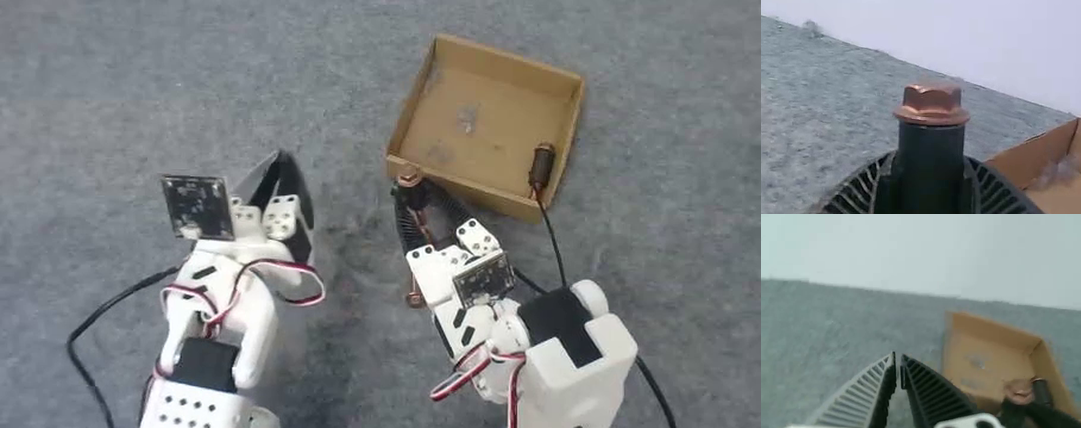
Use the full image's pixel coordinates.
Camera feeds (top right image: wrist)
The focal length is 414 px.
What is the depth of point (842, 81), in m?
0.489
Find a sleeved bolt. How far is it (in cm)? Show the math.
Pixel: (931, 103)
Edges: (902, 104), (961, 106)
Size in pixels = sqrt((961 - 902)^2 + (106 - 104)^2) = 59 px
Physical size ≈ 1.7 cm
Depth = focal length * physical size / size in pixels = 414 * 1.7 / 59 = 11.9 cm
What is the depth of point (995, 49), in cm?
52.4
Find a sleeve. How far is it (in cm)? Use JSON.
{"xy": [927, 173], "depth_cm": 11.6}
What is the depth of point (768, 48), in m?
0.544
